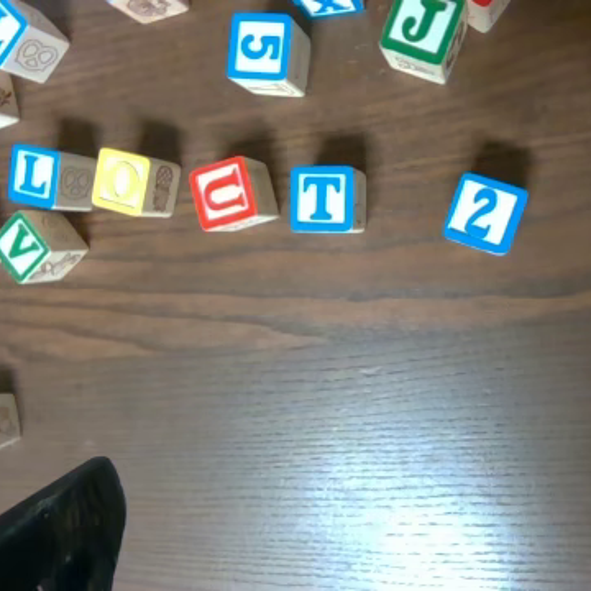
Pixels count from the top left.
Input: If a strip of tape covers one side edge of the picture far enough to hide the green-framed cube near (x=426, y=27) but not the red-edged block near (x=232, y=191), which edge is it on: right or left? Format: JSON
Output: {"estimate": "right"}
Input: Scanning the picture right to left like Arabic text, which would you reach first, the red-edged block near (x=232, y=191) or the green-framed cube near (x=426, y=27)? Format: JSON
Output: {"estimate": "the green-framed cube"}
